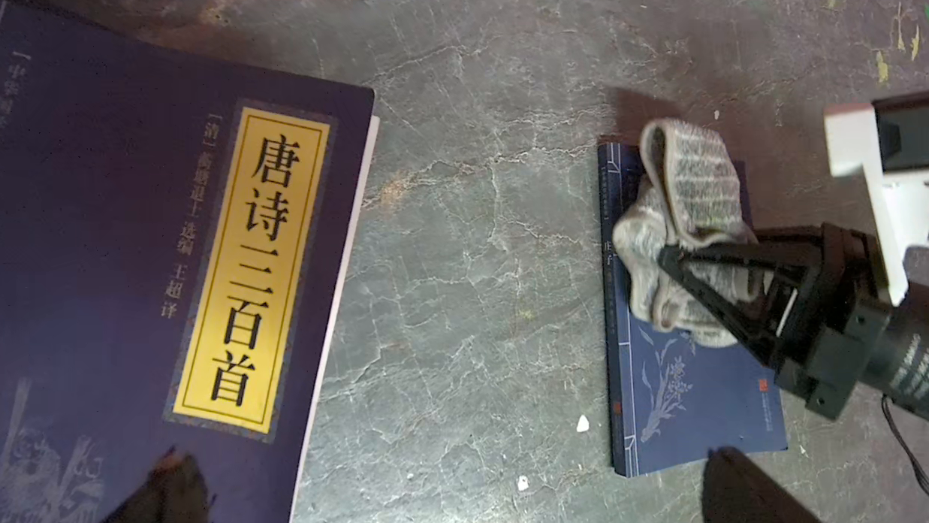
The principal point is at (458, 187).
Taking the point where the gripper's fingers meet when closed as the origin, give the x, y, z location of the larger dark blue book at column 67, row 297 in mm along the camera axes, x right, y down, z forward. -116, -20, 56
